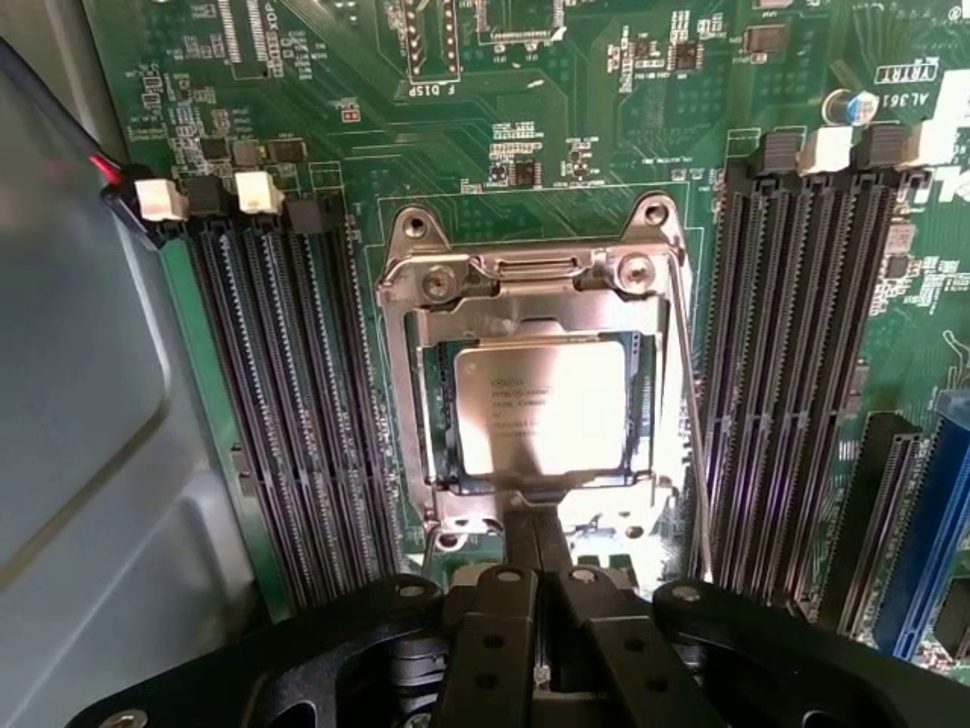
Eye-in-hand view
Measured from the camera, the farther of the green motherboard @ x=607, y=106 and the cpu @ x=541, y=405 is the cpu.
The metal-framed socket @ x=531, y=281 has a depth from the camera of 5.6 inches.
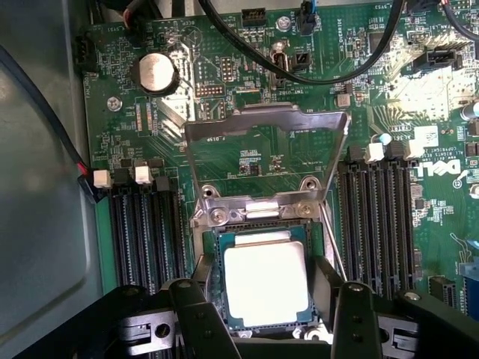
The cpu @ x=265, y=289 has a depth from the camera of 6.1 inches.
